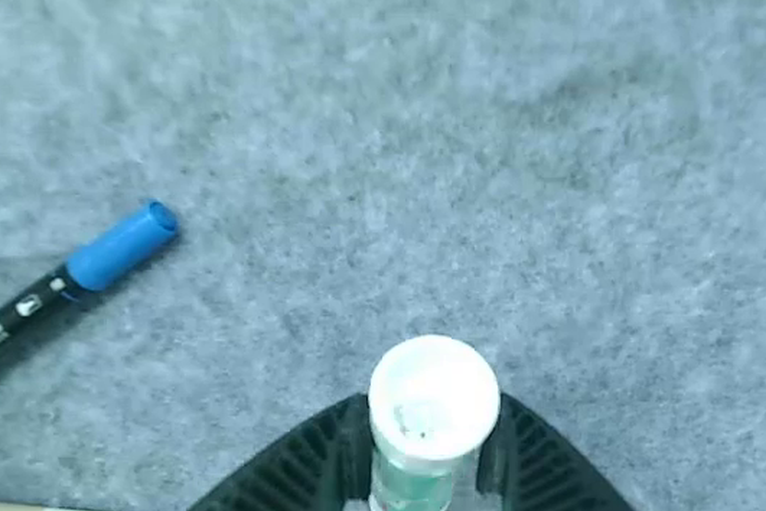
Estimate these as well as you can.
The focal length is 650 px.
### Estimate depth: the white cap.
Around 4.5 in.

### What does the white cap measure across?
Around 0.9 in.

